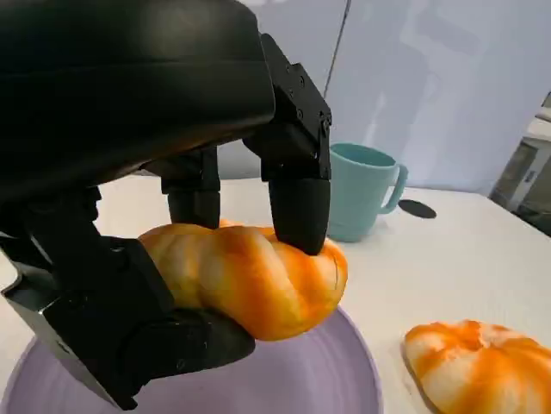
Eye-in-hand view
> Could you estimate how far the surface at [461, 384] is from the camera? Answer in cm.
I'd estimate 20.3 cm.
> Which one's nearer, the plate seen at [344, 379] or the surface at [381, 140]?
Should be the plate seen at [344, 379].
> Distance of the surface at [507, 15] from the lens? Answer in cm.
Around 42.6 cm.
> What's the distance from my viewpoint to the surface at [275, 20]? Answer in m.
0.390 m.
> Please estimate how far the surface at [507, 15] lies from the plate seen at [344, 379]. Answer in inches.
Just about 19.0 in.
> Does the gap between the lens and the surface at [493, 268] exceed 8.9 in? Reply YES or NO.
YES
